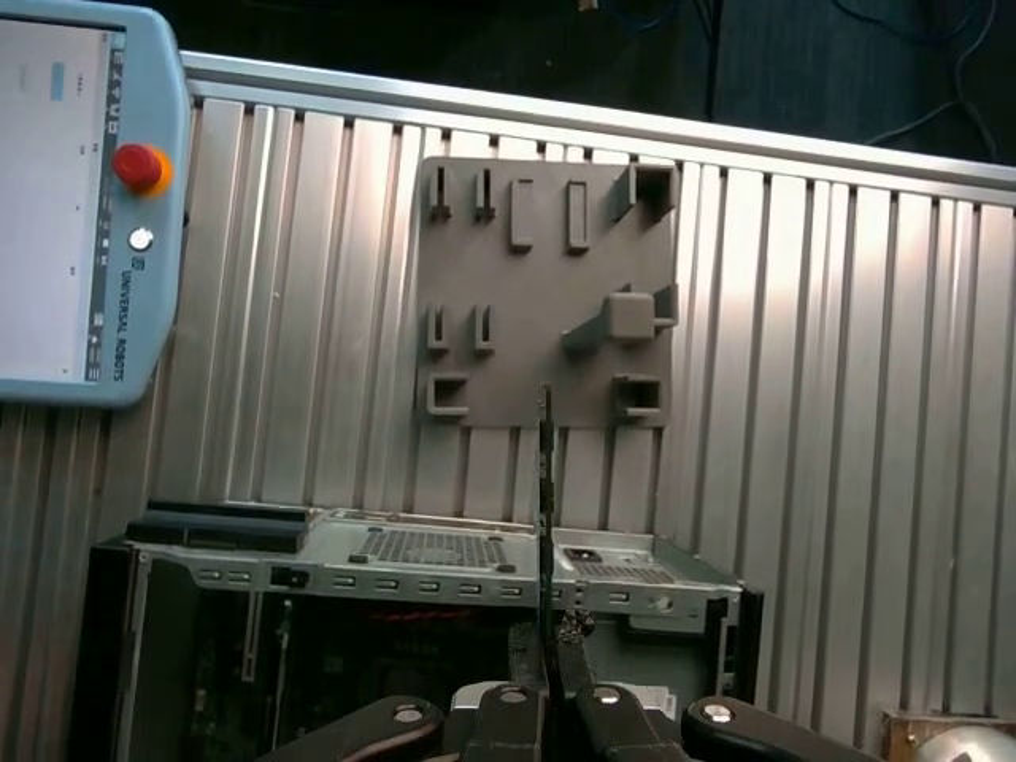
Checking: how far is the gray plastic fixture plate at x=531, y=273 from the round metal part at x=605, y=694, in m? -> 0.421
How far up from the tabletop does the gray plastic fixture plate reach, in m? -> 0.145
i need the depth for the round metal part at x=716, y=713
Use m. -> 0.110
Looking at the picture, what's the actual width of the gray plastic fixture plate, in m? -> 0.203
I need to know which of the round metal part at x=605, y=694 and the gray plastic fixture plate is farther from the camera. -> gray plastic fixture plate
